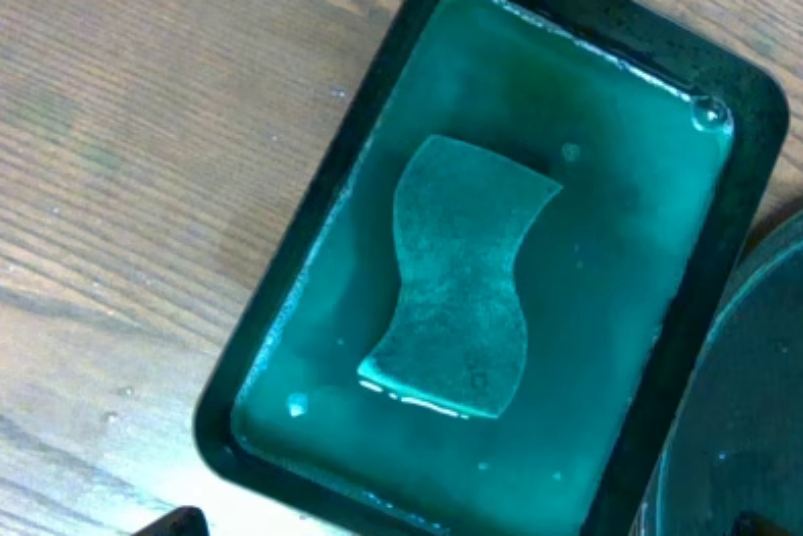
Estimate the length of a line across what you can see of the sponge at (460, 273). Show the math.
Actual span ≈ 11.9 cm
Opposite edges: (432, 410), (486, 148)
Apparent span = √((486 - 432)² + (410 - 148)²) = 268 px
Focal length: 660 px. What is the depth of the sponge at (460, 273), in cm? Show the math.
Depth = focal length · actual span / apparent span = 660 · 11.9 / 268 = 29.3 cm
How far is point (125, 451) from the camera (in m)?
0.291
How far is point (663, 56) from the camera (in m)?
0.327
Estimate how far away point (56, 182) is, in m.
0.298
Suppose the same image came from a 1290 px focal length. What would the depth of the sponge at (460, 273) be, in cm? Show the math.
Depth = focal length · actual span / apparent span = 1290 · 11.9 / 268 = 57.3 cm
